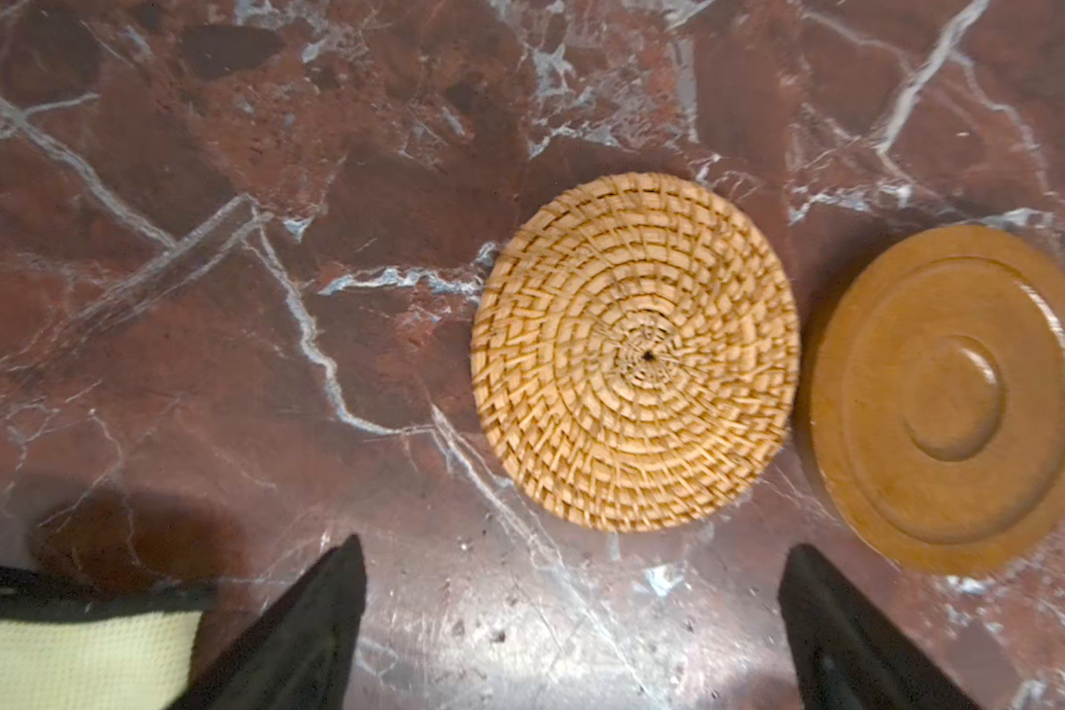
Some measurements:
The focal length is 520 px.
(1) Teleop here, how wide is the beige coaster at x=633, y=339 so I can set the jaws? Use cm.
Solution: About 10.6 centimeters.
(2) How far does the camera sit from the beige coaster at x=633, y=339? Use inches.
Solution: About 6.5 inches.
